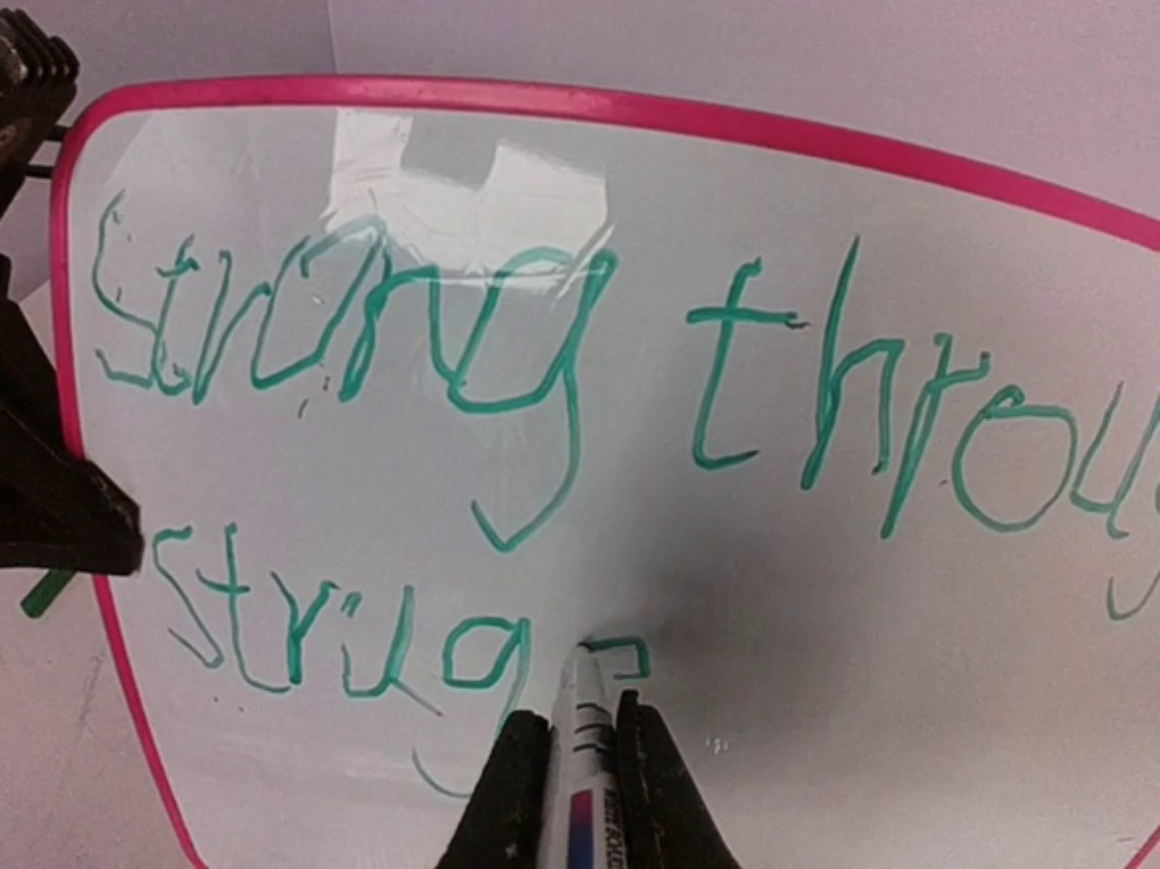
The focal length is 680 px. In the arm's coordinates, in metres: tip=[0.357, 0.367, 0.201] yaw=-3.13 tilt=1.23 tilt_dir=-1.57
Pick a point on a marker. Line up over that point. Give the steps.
Marker: at (581, 830)
Spot straight below the gripper: (594, 736)
Offset right in the picture ≈ -0.003 m
Offset up in the picture ≈ -0.018 m
Picture right, in the arm's axes = (cos(yaw), sin(yaw)) = (cos(-3.13), sin(-3.13)) = (-1.000, -0.012)
Picture up, in the arm's axes = (-sin(yaw), cos(yaw)) = (0.012, -1.000)
Move = offset right × picture right + offset up × picture up = -0.003 × (-1.000, -0.012) + (-0.018) × (0.012, -1.000) = (0.003, 0.018) m
Target = tip + move = (0.357, 0.367) + (0.003, 0.018) = (0.360, 0.385) m
Length of the move = √(0.003² + 0.018²) = 0.018 m
Lined up to begin with (within 0.02 m)? 0.018 < 0.02, so yes
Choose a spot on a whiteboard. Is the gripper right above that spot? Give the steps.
Whiteboard: at (466, 377)
Spot straight below the gripper: (594, 736)
Offset right in the picture ≈ -0.023 m
Offset up in the picture ≈ 0.061 m
Picture right, in the arm's axes = (cos(yaw), sin(yaw)) = (cos(-3.13), sin(-3.13)) = (-1.000, -0.012)
Picture up, in the arm's axes = (-sin(yaw), cos(yaw)) = (0.012, -1.000)
Move = offset right × picture right + offset up × picture up = -0.023 × (-1.000, -0.012) + 0.061 × (0.012, -1.000) = (0.024, -0.061) m
Target = tip + move = (0.357, 0.367) + (0.024, -0.061) = (0.381, 0.306) m
Length of the move = √(0.024² + (-0.061)²) = 0.066 m
Lined up (within 0.02 m)? 0.066 ≥ 0.02, so no
